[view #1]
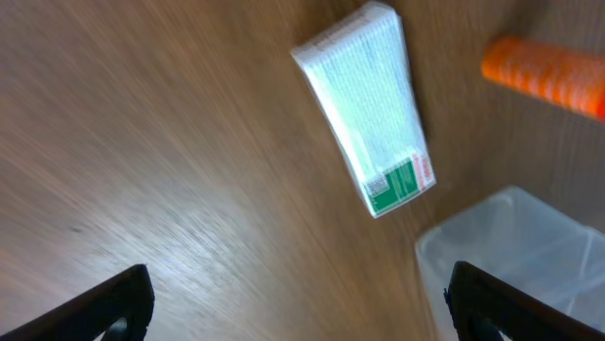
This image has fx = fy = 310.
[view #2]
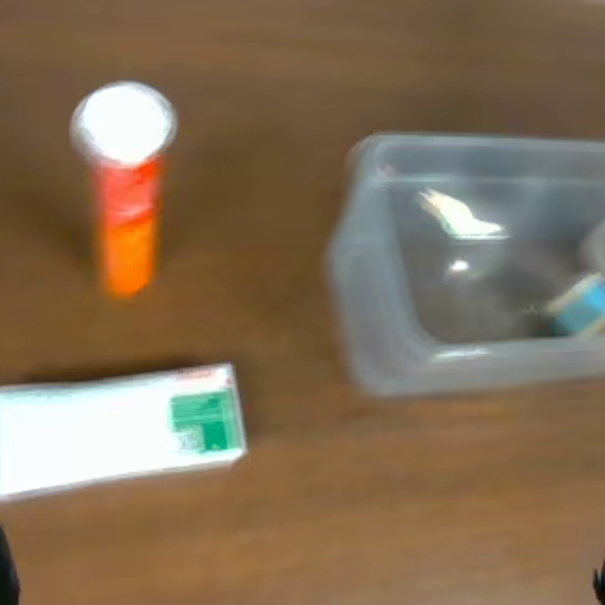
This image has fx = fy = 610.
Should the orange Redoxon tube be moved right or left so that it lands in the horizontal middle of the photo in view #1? left
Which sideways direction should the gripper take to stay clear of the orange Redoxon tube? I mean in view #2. right
